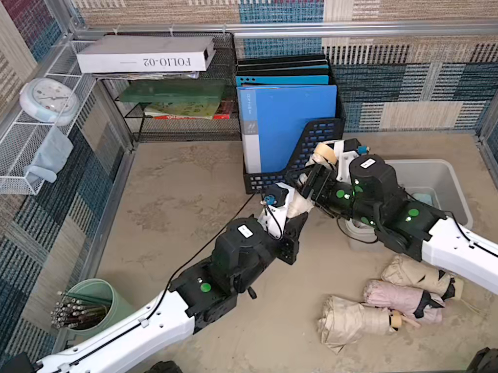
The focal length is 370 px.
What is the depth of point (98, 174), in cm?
109.3
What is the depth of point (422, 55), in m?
1.058
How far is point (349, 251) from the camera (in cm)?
95.0
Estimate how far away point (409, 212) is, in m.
0.579
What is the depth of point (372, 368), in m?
0.795
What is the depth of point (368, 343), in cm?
82.3
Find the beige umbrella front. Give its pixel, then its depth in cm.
(341, 321), 79.6 cm
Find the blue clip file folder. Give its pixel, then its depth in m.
(274, 119), 0.942 m
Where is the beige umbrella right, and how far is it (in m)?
(400, 268), 0.875 m
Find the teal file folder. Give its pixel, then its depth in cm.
(245, 79), 94.1 cm
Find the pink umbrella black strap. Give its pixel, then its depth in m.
(424, 307), 0.826 m
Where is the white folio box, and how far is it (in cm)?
(111, 51), 82.3 cm
